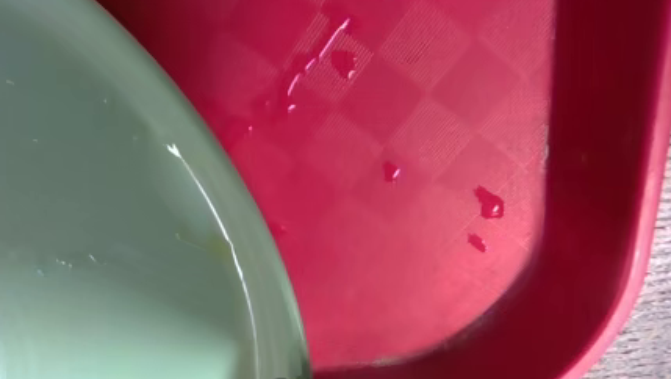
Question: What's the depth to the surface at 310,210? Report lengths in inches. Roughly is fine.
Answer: 4

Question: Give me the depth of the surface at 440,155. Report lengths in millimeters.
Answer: 103

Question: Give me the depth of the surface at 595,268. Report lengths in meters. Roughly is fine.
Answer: 0.10

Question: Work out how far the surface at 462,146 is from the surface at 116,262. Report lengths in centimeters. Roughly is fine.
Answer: 7

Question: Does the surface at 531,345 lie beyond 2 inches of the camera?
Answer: Yep.

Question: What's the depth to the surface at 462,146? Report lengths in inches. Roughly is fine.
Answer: 4

